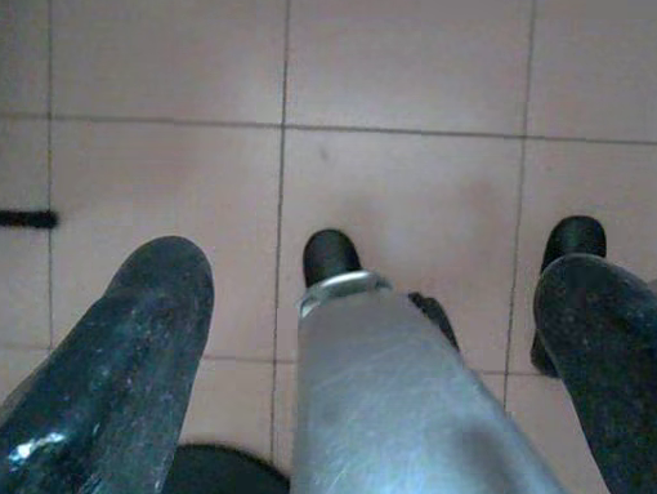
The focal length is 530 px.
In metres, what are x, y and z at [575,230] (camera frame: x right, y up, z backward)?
(0.301, 0.021, -0.630)

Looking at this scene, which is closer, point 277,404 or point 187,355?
point 187,355

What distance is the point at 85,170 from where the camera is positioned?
0.661 meters

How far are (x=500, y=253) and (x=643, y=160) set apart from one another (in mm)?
205

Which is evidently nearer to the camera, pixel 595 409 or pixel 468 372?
pixel 595 409

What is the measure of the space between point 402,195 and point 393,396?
0.499 meters

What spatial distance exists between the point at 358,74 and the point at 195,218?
26.9 cm

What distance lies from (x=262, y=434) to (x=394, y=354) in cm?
54.7

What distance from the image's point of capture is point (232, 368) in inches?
26.87

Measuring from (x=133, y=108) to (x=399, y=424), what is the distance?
605mm

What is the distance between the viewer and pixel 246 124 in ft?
2.119

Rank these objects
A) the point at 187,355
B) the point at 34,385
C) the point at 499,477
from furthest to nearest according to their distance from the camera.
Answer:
the point at 499,477 → the point at 187,355 → the point at 34,385

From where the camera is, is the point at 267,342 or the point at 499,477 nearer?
the point at 499,477

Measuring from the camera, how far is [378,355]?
7.68 inches

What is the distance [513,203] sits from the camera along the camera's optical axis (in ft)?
2.091

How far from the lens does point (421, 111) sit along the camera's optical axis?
2.073 feet

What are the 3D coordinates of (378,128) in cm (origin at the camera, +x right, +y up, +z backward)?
(6.1, 14.4, -63.8)

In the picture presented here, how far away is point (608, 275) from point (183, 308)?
0.069m

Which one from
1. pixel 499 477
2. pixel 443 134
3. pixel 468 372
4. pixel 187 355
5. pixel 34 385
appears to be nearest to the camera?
pixel 34 385

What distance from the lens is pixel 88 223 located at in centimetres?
66.7

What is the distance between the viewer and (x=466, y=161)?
2.088ft

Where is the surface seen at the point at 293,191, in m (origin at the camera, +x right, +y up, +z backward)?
(-0.043, 0.069, -0.653)

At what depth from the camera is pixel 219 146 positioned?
2.138 feet
